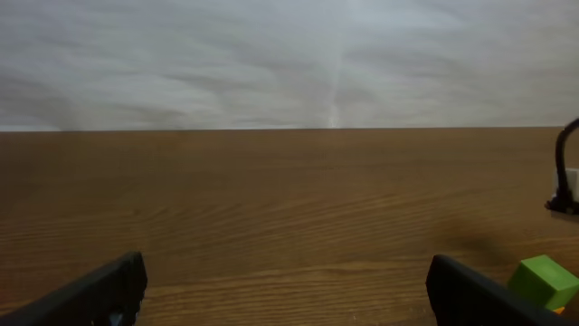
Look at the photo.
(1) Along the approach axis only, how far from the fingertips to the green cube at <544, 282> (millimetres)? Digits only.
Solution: 93
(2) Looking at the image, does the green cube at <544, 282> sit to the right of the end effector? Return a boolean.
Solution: true
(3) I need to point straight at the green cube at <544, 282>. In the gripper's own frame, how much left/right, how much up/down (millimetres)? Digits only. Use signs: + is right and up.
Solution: 185, -97
